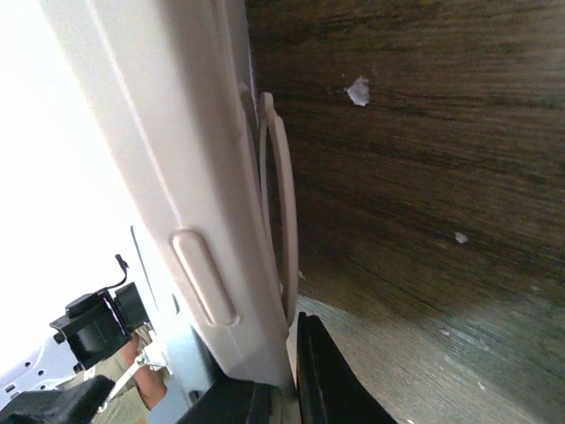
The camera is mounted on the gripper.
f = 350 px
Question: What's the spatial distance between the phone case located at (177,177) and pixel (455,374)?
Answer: About 81 millimetres.

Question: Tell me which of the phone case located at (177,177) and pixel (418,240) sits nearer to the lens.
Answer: The phone case located at (177,177).

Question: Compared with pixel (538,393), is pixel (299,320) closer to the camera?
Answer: No.

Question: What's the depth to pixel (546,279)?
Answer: About 55 millimetres.

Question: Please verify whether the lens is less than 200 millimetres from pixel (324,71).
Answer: Yes.

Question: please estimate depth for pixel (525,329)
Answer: About 62 millimetres.

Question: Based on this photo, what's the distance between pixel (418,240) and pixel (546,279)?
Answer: About 24 millimetres.

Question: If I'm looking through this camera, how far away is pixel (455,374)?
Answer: About 82 millimetres.

